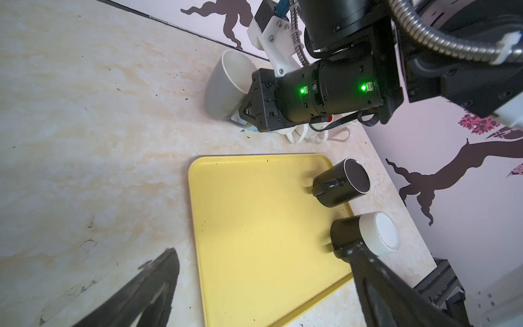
Which vertical direction in the frame gets the black mug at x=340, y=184 over to the yellow tray at x=269, y=268?
Answer: down
From the camera's view, does the yellow tray at x=269, y=268 sit left or right of the gripper?
Answer: right
Considering only horizontal position, should the black mug be moved right or left to be centred in the frame?
Answer: left
Is it true that advancing the gripper 50 centimetres would make its fingertips overshoot the black mug? (yes/no)
Answer: yes
